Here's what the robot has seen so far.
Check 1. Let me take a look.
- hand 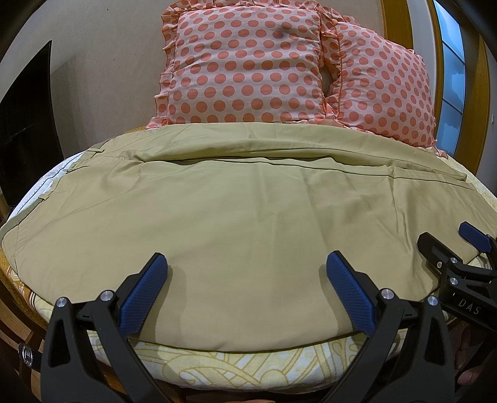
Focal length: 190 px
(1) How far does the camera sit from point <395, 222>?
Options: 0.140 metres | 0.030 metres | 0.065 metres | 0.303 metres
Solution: 0.140 metres
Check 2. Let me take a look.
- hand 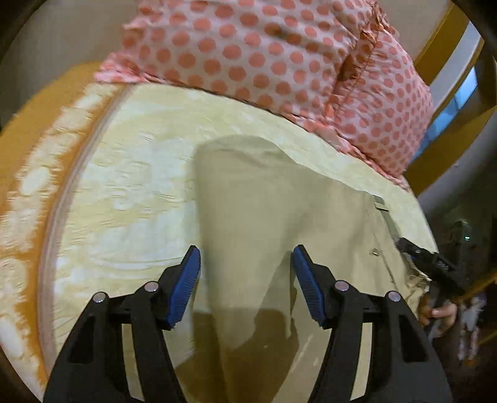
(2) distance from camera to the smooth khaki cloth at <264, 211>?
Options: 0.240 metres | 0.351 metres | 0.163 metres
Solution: 0.163 metres
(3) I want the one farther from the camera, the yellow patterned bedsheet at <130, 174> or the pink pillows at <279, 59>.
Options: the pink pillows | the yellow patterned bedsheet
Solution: the pink pillows
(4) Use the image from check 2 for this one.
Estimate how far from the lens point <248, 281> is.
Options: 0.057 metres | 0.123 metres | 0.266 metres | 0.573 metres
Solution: 0.123 metres
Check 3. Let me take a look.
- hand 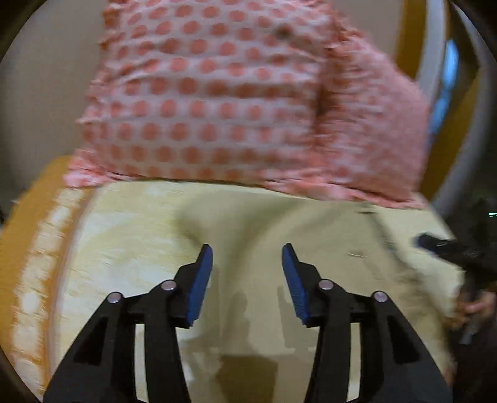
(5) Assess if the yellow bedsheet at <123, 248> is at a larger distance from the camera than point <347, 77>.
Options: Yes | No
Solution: No
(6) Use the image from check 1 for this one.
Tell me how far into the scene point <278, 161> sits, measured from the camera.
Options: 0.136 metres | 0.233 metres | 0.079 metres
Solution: 0.233 metres
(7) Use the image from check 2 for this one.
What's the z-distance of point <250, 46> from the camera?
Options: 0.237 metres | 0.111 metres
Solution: 0.237 metres
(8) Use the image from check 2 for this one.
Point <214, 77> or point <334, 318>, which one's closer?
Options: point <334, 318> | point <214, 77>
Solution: point <334, 318>
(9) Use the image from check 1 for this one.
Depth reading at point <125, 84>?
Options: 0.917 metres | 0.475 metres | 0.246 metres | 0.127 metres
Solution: 0.475 metres
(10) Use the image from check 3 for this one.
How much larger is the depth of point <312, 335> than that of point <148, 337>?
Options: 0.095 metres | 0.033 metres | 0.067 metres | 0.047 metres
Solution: 0.095 metres
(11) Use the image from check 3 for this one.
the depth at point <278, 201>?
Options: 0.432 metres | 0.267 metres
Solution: 0.267 metres
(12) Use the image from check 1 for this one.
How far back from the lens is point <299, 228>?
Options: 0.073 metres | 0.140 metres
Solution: 0.140 metres
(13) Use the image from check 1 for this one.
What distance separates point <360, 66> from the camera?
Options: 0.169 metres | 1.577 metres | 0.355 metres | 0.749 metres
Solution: 0.355 metres
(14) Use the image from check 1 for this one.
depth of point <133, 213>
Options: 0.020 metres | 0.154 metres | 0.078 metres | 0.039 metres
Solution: 0.154 metres
